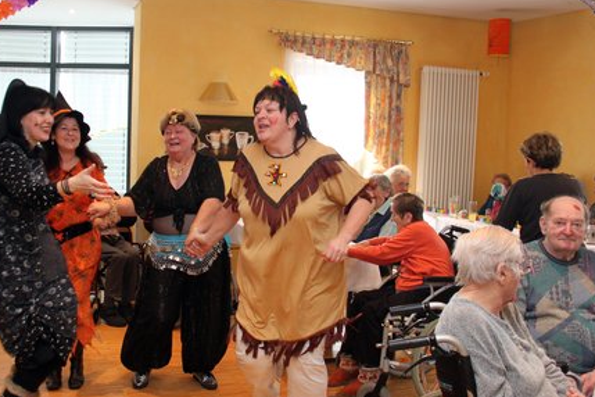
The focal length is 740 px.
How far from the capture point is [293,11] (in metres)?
7.50

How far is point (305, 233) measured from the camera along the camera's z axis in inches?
116

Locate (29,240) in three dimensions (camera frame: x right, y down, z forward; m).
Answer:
(-1.04, 0.16, 2.81)

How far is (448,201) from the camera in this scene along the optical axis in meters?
8.30

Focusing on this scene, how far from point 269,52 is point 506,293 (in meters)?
5.54

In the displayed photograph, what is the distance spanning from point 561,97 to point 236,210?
18.5 feet

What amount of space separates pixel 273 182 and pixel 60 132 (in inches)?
51.6

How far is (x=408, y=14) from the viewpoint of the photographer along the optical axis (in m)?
8.02

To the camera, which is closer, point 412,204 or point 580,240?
point 580,240

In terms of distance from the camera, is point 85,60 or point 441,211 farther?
point 85,60

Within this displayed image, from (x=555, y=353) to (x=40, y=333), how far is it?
1.95 metres

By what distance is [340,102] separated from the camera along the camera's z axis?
305 inches

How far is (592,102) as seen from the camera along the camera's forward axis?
7.47m

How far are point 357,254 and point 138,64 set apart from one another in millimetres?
4008

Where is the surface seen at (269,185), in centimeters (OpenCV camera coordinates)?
(-11, -5, 301)

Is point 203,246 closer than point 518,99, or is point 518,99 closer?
point 203,246

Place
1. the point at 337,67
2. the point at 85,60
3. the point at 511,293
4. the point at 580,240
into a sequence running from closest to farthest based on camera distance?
the point at 511,293 < the point at 580,240 < the point at 337,67 < the point at 85,60

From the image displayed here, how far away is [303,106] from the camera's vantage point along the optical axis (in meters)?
3.10

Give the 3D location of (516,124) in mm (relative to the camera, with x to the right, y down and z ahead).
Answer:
(2496, -848, 8506)

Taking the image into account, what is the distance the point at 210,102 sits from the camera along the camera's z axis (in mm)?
7173

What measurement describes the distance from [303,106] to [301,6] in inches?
185

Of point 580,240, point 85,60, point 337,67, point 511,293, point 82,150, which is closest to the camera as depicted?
point 511,293

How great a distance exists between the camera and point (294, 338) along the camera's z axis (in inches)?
117
